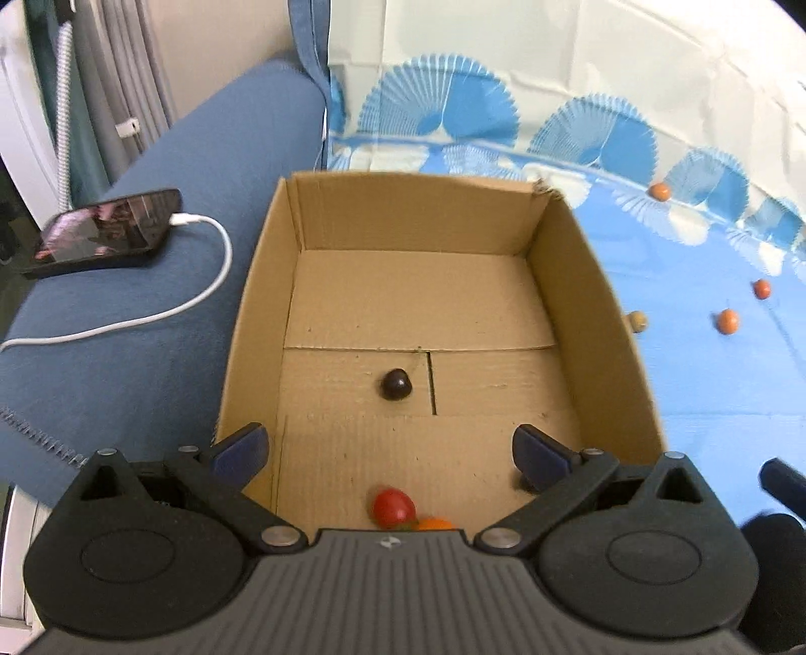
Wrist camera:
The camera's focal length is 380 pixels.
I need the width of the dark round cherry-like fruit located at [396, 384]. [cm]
2.6 centimetres
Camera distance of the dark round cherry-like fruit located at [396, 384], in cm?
30.2 centimetres
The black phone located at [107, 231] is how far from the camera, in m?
0.217 metres
